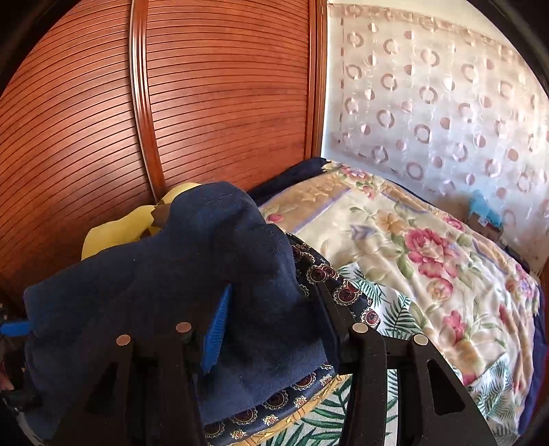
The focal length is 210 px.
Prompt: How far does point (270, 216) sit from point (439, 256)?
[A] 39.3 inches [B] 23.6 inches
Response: B

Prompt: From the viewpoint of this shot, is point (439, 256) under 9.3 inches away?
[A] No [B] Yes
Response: A

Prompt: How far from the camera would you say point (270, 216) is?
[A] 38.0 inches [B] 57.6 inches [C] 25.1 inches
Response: C

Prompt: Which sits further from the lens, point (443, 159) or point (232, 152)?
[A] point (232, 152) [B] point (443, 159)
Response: B

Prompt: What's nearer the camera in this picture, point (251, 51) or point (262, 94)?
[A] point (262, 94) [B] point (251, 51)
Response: B

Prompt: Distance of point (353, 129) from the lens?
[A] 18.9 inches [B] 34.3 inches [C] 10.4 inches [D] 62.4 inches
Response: D

